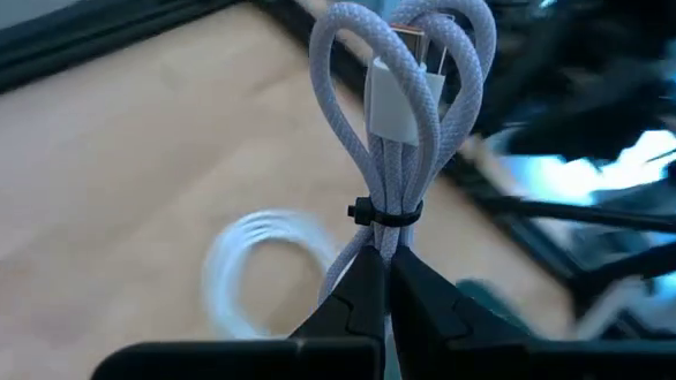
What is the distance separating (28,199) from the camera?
295mm

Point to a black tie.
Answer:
(365, 211)

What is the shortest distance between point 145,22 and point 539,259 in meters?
0.669

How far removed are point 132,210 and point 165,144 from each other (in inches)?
3.15

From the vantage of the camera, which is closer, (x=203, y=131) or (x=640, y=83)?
(x=640, y=83)

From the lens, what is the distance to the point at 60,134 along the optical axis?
0.332 m

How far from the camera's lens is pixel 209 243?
35.2cm

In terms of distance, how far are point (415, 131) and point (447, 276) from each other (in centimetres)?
44.0

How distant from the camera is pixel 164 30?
0.450m

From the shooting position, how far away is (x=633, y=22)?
204mm

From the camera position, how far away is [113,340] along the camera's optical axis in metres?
0.278

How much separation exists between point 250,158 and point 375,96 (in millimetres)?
353

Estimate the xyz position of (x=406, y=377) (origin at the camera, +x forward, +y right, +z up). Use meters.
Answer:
(0.082, 0.015, -0.042)

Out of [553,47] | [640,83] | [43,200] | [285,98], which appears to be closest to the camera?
[640,83]

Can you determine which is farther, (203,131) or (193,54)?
(193,54)

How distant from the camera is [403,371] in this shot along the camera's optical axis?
0.084 meters

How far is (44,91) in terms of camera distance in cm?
34.3

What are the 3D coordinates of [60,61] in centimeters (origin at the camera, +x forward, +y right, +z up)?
(35.5, -26.0, 12.0)
